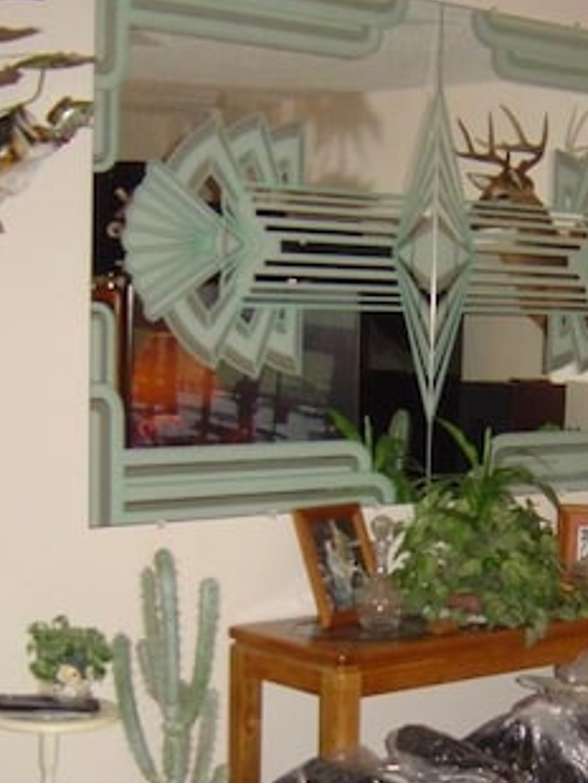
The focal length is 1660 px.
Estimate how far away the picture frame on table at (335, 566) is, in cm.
432.8
